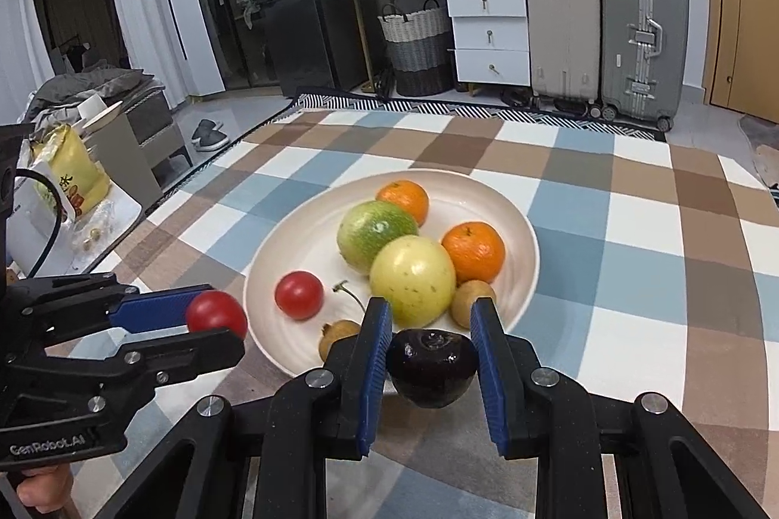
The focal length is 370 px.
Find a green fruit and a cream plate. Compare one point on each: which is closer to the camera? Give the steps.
Green fruit: pixel (374, 223), depth: about 22.8 cm
Cream plate: pixel (300, 241), depth: about 28.3 cm
Comparison: 22.8 < 28.3
Closer: green fruit
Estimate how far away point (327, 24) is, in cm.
170.9
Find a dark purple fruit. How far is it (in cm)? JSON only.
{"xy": [430, 365], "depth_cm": 9.9}
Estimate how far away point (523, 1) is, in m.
1.263
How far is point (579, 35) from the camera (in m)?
1.245
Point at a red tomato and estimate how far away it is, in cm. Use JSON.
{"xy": [297, 296], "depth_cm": 21.8}
